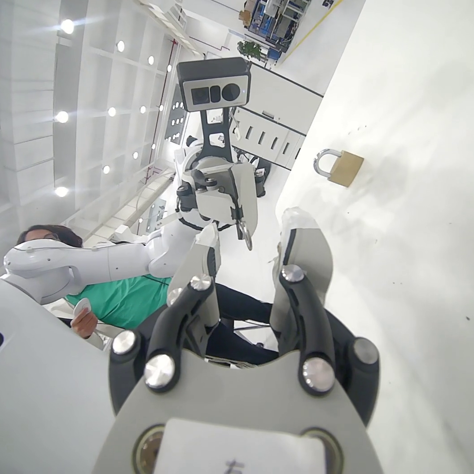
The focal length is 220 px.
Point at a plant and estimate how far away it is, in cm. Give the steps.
Position in the image: (248, 48)
Endpoints: (238, 50), (261, 50)
Size in pixels = 261 - 238 = 23 px
Physical size ≈ 56.1 cm
Distance from the camera = focal length * physical size / size in pixels = 220 * 56.1 / 23 = 536.6 cm
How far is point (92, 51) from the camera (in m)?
3.324
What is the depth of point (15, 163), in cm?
280.9
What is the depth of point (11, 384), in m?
0.255
